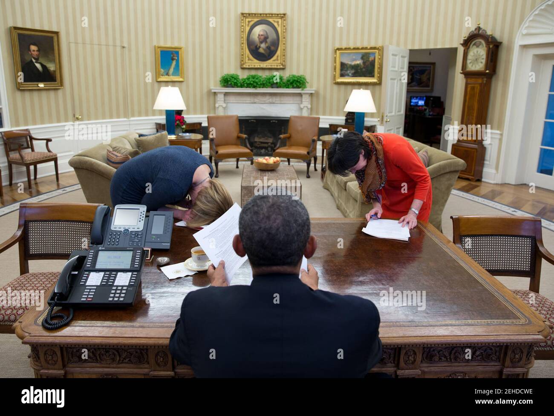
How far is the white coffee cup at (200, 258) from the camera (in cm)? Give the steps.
Edges: (193, 247), (206, 268)
True size across the line of sight ≈ 12.2 cm
Size in pixels = sqrt((206 - 193)^2 + (268 - 247)^2) = 25 px
Focal length ≈ 450 px
Depth = focal length * true size / size in pixels = 450 * 12.2 / 25 = 219.6 cm
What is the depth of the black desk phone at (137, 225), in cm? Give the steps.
Edges: (107, 227), (172, 231)
True size across the line of sight ≈ 33.6 cm
Size in pixels = sqrt((172 - 107)^2 + (231 - 227)^2) = 65 px
Depth = focal length * true size / size in pixels = 450 * 33.6 / 65 = 232.6 cm
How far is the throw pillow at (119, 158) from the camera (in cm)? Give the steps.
Edges: (106, 150), (130, 158)
True size across the line of sight ≈ 28.3 cm
Size in pixels = sqrt((130 - 106)^2 + (158 - 150)^2) = 25 px
Depth = focal length * true size / size in pixels = 450 * 28.3 / 25 = 509.4 cm
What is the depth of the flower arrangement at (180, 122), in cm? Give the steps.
Edges: (182, 115), (182, 132)
True size across the line of sight ≈ 32.1 cm
Size in pixels = 132 - 115 = 17 px
Depth = focal length * true size / size in pixels = 450 * 32.1 / 17 = 849.7 cm
